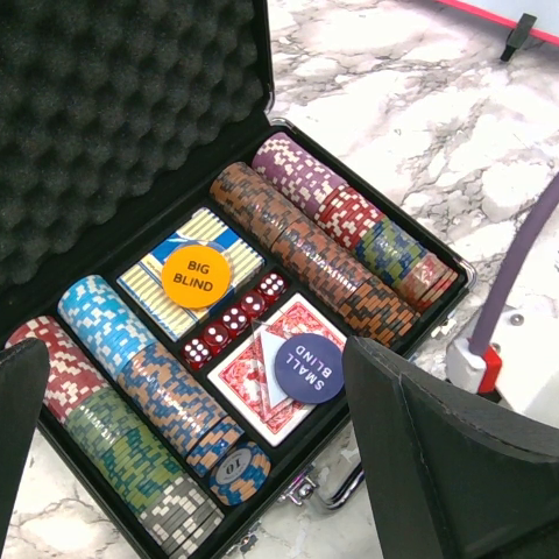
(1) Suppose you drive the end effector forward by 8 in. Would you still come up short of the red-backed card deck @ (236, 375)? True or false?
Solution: false
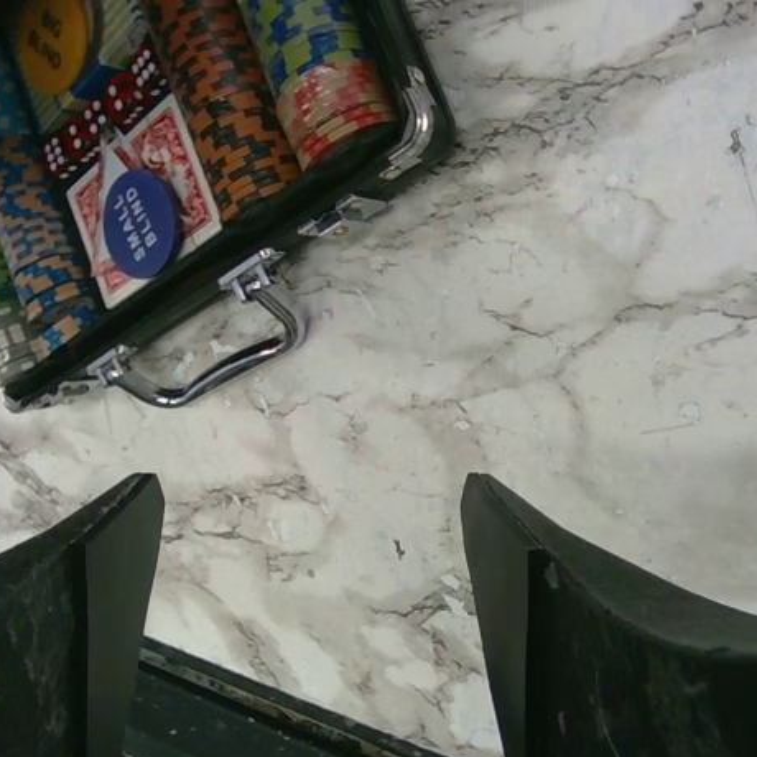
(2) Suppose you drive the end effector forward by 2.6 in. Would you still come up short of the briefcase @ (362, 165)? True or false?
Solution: true
